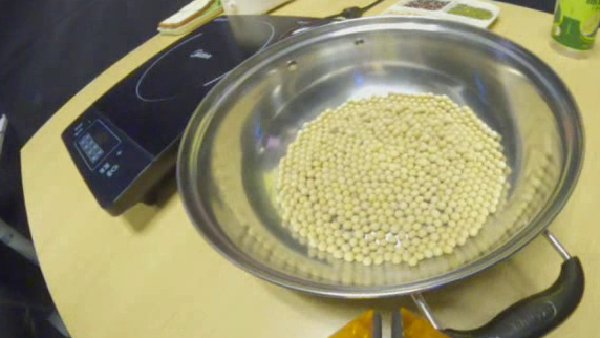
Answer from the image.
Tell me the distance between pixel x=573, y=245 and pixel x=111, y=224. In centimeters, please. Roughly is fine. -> 44
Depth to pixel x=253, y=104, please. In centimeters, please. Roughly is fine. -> 29
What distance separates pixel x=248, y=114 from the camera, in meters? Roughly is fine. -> 0.28
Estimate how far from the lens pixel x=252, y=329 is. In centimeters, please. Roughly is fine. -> 21
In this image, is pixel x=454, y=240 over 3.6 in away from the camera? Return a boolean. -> true
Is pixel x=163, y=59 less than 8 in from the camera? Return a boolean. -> false
